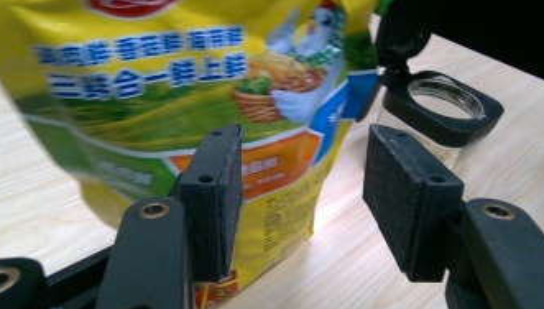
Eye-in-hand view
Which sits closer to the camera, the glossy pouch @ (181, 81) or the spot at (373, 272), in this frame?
The glossy pouch @ (181, 81)

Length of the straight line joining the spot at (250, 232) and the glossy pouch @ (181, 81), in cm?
8.4 centimeters

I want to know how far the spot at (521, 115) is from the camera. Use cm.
42.9 centimeters

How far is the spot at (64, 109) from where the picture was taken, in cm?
10.8 centimeters

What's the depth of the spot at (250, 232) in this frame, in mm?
170 millimeters

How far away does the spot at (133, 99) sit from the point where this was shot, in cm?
11.0 centimeters

